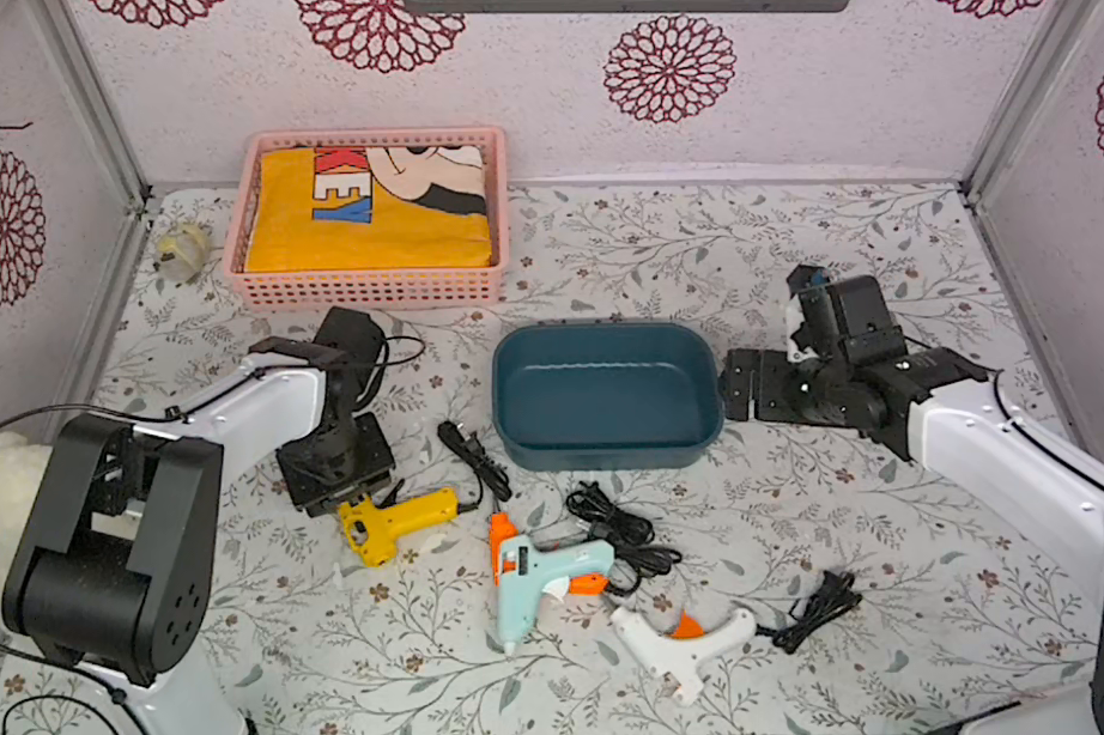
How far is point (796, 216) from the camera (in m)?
1.212
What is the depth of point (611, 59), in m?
1.145
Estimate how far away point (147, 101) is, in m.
1.166
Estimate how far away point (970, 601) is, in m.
0.879
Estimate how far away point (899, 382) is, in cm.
63.2
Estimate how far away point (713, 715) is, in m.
0.813
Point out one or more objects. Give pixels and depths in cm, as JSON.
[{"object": "blue gun black cable", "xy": [632, 539], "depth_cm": 89.1}, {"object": "white hot glue gun", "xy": [675, 661], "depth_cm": 82.7}, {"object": "white gun black cable", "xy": [835, 594], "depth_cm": 86.8}, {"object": "yellow folded cloth", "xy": [395, 206], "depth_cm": 112.7}, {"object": "teal plastic storage box", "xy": [563, 395], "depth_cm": 103.1}, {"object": "small beige toy", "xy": [183, 250], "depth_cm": 110.0}]
